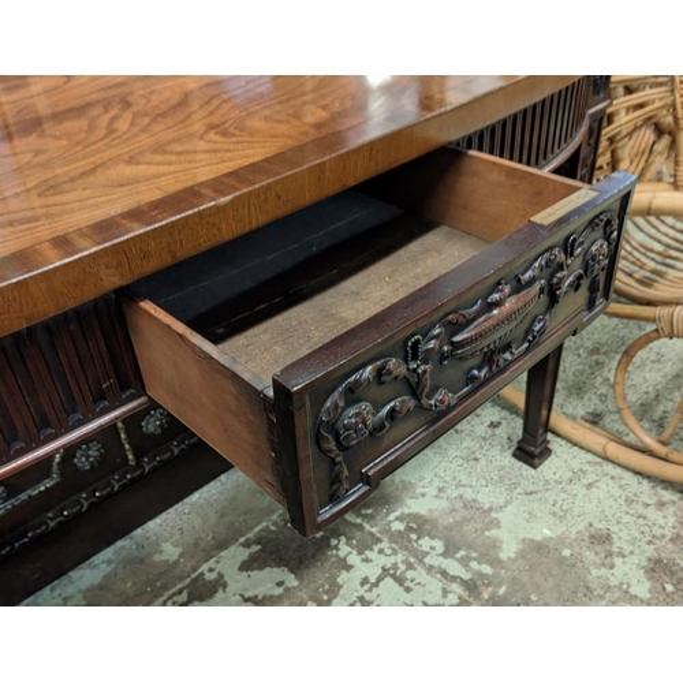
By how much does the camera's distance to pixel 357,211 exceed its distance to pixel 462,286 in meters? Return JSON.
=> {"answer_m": 0.44}
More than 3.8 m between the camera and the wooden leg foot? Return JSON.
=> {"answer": false}
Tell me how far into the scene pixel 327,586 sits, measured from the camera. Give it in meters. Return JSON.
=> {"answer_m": 1.66}
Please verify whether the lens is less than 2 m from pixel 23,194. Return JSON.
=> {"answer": true}
